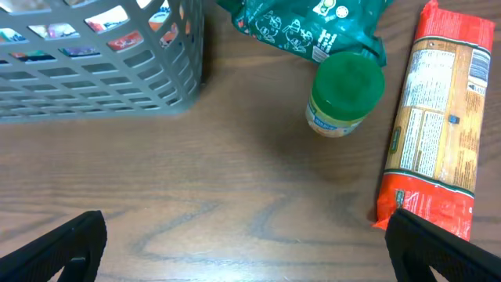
Input: Which has the larger depth value, the teal packet at 315,28 or the green-lidded jar at 348,84?
Output: The teal packet is deeper.
Input: Determine whether the green-lidded jar at 348,84 is narrower than 0.02 meters. True or false?
Output: False.
Input: Can you estimate how long the green-lidded jar at 348,84 is? No need to be exact.
Output: It comes to about 0.09 meters.
Input: How far is it from the green-lidded jar at 348,84 over to the teal packet at 315,28? No need to be exact.
Output: I get 0.09 meters.
